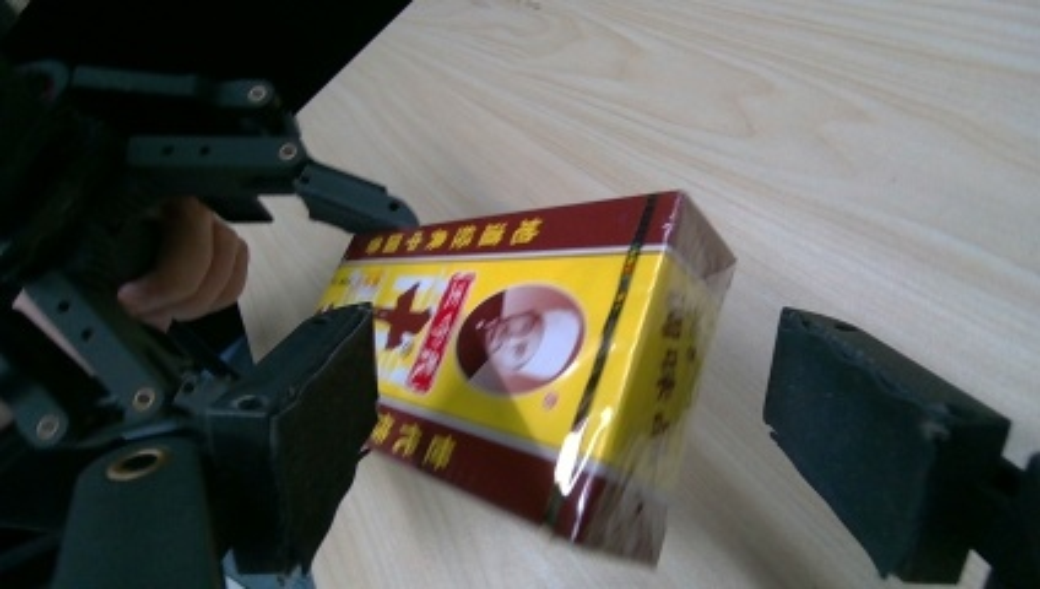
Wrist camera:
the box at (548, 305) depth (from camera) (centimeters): 10
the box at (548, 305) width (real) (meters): 0.06
